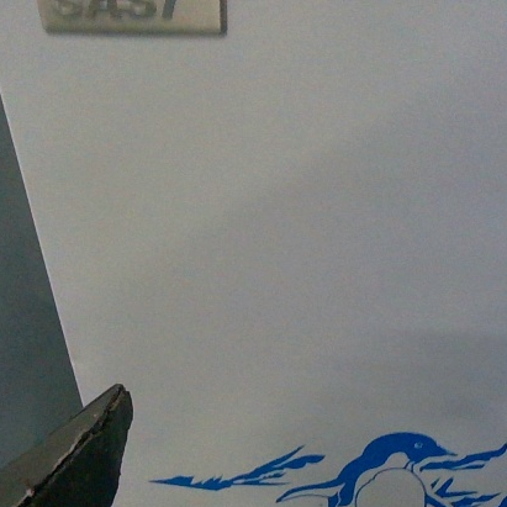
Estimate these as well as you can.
Operator: State the distance between the gripper fingertips and the blue penguin decal at (381, 498). [cm]
Robot: about 22.0 centimeters
